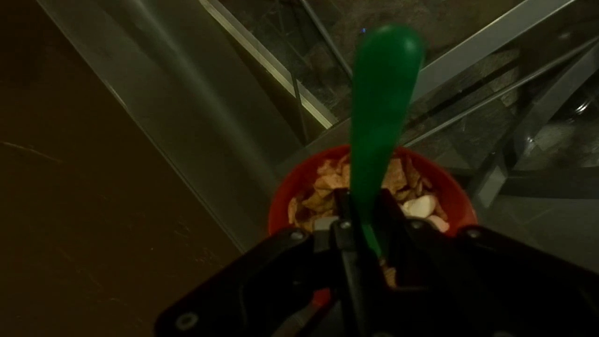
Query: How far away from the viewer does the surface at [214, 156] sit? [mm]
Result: 271 millimeters.
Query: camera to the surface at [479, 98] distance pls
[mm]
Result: 876 millimeters.
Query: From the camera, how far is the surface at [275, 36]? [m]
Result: 0.943 meters.
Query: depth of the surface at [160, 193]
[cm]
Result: 34.3 centimeters.
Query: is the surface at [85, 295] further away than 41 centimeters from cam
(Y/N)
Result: N.
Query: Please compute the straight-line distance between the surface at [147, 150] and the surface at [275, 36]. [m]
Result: 0.689 meters.
